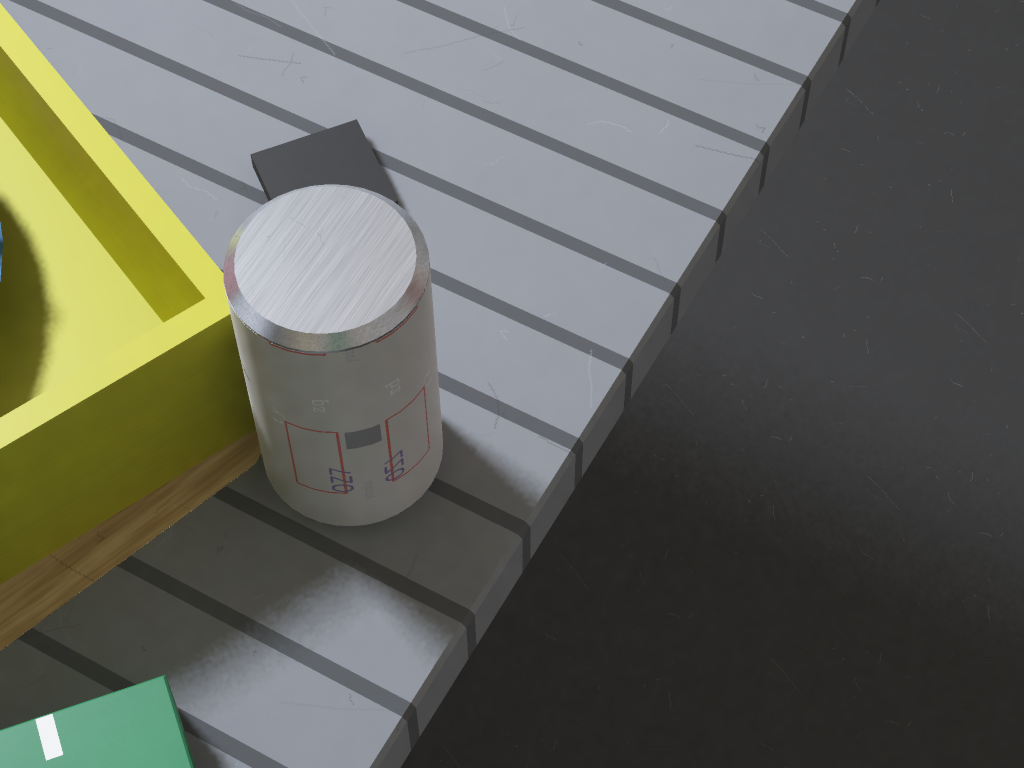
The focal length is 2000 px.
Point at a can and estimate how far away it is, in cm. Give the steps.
Pixel: (338, 351)
Endpoints: (242, 364), (435, 347)
Size in pixels = √((435 - 242)² + (364 - 347)²) = 194 px
Physical size ≈ 6.4 cm
Distance from the camera = focal length · physical size / size in pixels = 2000 · 6.4 / 194 = 66.0 cm
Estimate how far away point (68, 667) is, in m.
0.695
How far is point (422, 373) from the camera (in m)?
0.666
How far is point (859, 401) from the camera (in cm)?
178.4
